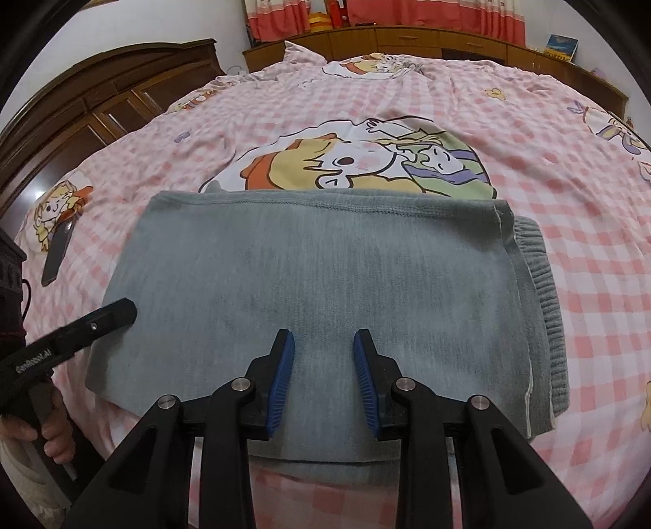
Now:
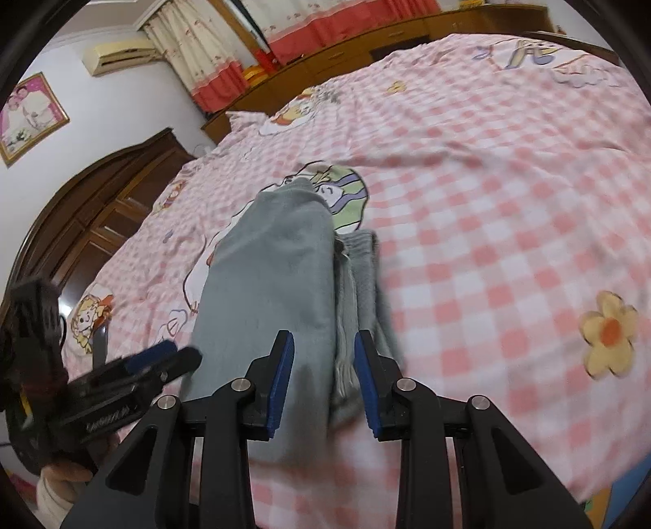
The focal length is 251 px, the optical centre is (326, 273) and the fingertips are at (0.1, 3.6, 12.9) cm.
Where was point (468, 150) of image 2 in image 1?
[592, 196]
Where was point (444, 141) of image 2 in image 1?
[565, 173]
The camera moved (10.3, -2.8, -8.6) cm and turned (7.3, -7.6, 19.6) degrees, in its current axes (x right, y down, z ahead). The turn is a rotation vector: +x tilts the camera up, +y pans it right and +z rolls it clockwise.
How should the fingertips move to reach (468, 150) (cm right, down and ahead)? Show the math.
Same point in image 1: (592, 196)
Lens distortion: too large to triangulate
Depth ≈ 20.0 cm
Right of the camera ≈ 14.3 cm
Down from the camera ≈ -12.3 cm
From the fingertips = (right, down, depth) - fingertips = (14.3, -12.3, 20.0) - (0.1, 3.6, 12.9) = (14.2, -15.9, 7.1) cm
Between the fingers? no
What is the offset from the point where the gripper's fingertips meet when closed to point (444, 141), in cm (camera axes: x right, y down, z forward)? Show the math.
Same point in image 1: (565, 173)
Lens distortion: too large to triangulate
Depth ≈ 23.4 cm
Right of the camera ≈ 13.4 cm
Down from the camera ≈ -15.0 cm
From the fingertips = (right, down, depth) - fingertips = (13.4, -15.0, 23.4) - (0.1, 3.6, 12.9) = (13.3, -18.6, 10.5) cm
Between the fingers? no
